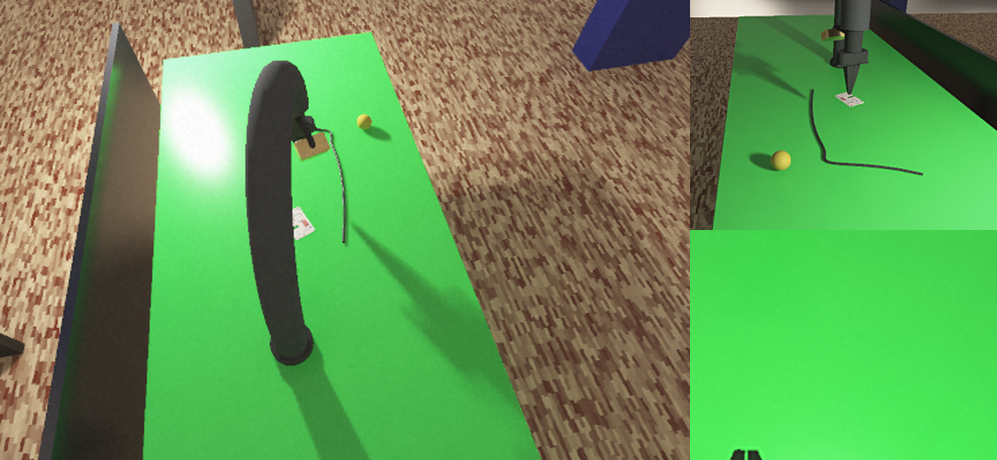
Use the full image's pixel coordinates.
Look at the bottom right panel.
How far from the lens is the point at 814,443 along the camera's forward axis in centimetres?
24.4

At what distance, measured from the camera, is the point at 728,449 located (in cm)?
23.5

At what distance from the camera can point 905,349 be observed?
9.11 inches

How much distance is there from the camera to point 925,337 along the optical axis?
231 mm

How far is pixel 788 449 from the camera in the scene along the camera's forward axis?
24.2 centimetres
